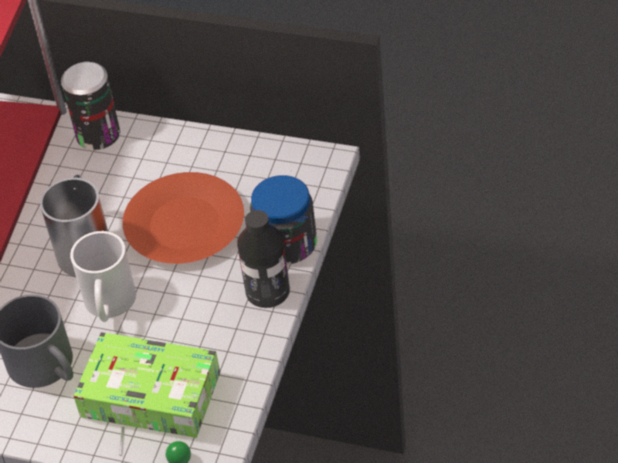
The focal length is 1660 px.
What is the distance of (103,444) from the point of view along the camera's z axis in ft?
6.83

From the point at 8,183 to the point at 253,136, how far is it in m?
0.36

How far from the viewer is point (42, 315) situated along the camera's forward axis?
2.17 meters

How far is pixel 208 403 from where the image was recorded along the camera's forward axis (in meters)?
2.11

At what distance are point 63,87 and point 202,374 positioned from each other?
0.51 m

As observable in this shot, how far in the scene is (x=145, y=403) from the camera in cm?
205.9

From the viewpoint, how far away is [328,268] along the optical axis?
2767mm

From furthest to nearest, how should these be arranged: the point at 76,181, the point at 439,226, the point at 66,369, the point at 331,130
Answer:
the point at 439,226 > the point at 331,130 > the point at 76,181 > the point at 66,369

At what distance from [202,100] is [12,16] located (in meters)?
0.38

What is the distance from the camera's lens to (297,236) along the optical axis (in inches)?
86.86

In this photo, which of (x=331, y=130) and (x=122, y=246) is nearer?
(x=122, y=246)

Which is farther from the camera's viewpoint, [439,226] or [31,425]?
[439,226]

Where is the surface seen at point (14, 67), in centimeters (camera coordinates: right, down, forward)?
(-46.4, -25.8, 260.5)

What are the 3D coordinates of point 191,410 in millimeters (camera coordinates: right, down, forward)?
(-146, 222, 2046)

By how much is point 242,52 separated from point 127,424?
2.054ft

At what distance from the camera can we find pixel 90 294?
85.91 inches

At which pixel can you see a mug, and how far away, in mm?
[103,274], 2148 mm

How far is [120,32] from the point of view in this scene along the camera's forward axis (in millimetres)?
2475
